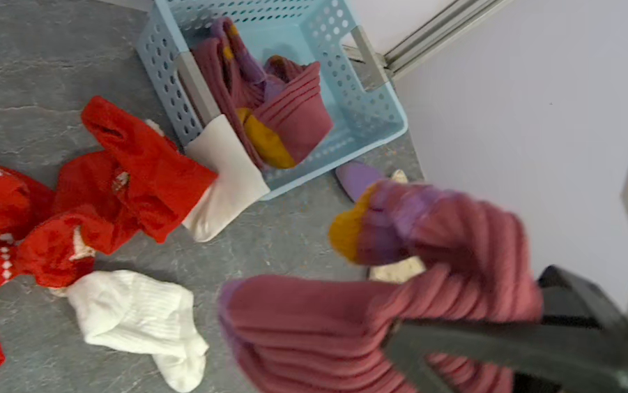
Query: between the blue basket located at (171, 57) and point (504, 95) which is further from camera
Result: point (504, 95)
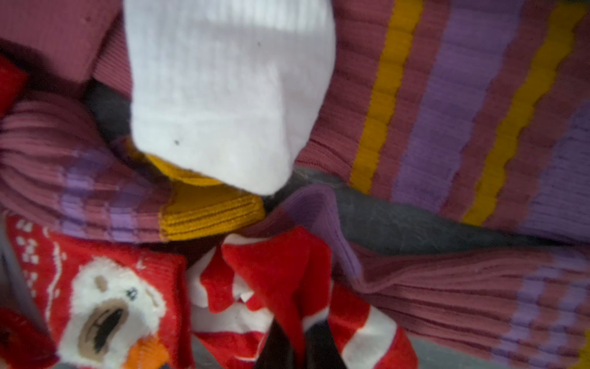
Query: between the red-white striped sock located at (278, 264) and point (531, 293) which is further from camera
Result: point (531, 293)
